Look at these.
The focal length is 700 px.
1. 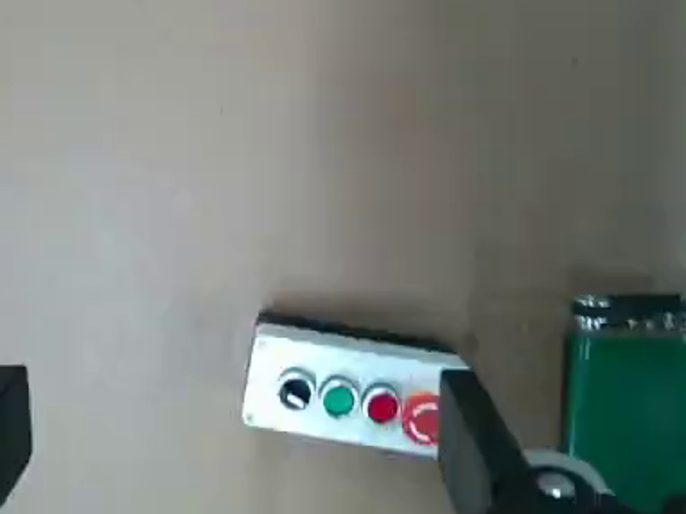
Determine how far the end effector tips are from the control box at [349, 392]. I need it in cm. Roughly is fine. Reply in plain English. From the fingertips, the distance to the control box at [349, 392] comes to 39 centimetres.
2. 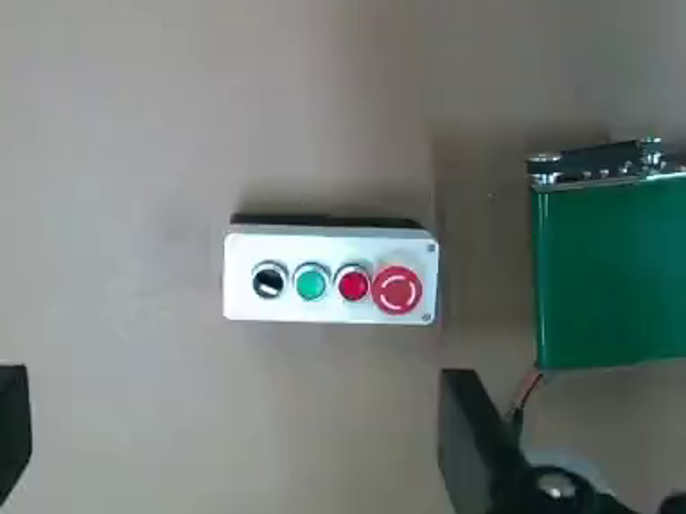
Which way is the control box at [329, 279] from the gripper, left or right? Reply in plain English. With respect to the fingers, the control box at [329, 279] is located on the right.
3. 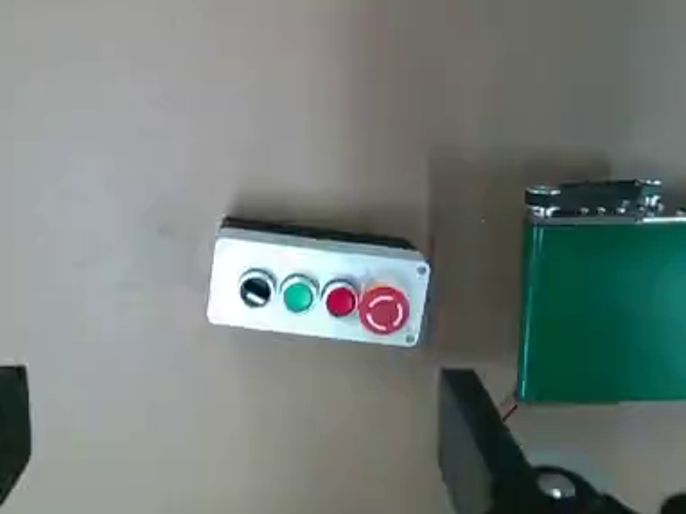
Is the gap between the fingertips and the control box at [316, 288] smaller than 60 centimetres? yes
